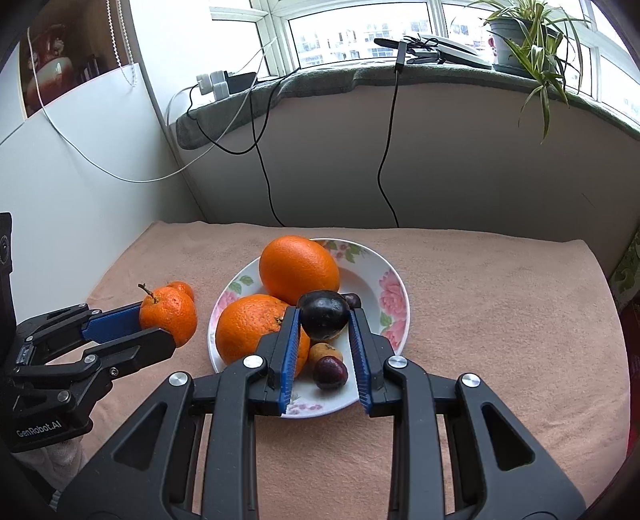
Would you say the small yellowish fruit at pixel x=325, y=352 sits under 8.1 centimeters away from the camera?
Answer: No
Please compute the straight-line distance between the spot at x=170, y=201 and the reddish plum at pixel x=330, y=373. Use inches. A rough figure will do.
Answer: Close to 22 inches.
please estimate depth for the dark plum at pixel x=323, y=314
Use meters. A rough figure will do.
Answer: 0.11 meters.
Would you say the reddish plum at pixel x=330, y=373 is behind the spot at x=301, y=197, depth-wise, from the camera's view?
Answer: No
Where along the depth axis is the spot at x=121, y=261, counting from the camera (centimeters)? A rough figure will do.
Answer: Depth: 39 centimeters.
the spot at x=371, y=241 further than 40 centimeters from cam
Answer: No
